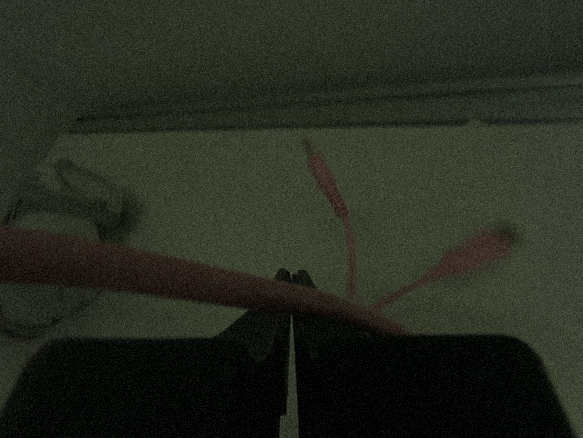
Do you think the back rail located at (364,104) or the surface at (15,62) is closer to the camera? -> back rail located at (364,104)
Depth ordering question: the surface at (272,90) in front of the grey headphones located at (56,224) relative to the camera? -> No.
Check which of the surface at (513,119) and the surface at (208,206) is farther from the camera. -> surface at (208,206)
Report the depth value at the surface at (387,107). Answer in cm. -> 32.9
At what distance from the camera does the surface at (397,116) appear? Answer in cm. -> 31.7
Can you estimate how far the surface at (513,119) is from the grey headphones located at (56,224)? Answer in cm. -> 39.2
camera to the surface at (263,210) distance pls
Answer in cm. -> 32.0
